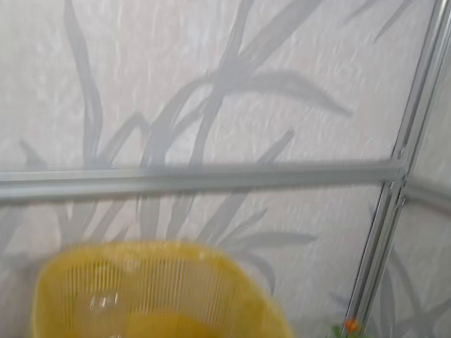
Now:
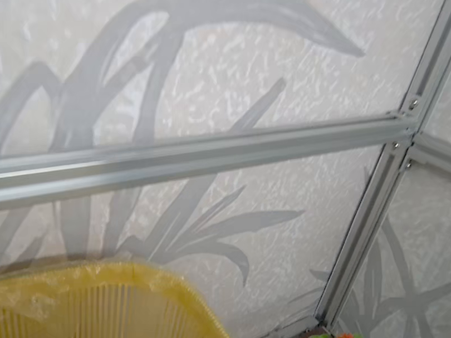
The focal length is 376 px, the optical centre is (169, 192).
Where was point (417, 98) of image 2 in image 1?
[403, 148]
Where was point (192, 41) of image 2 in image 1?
[228, 103]
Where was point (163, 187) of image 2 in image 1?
[209, 200]
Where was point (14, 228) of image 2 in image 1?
[112, 217]
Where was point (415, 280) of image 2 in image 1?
[421, 301]
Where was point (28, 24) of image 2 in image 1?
[135, 91]
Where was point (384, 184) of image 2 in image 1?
[386, 218]
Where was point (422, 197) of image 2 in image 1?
[418, 228]
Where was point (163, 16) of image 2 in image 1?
[210, 87]
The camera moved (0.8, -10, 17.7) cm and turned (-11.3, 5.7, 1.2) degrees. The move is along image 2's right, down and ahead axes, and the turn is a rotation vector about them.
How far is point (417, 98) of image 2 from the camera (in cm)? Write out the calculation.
In image 1: (403, 148)
Lens distortion: small, but non-square pixels can throw off triangulation
Depth by eye ≈ 55.5 cm
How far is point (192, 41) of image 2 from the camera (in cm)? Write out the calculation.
In image 1: (228, 103)
Lens distortion: small, but non-square pixels can throw off triangulation
Depth by eye ≈ 35.2 cm
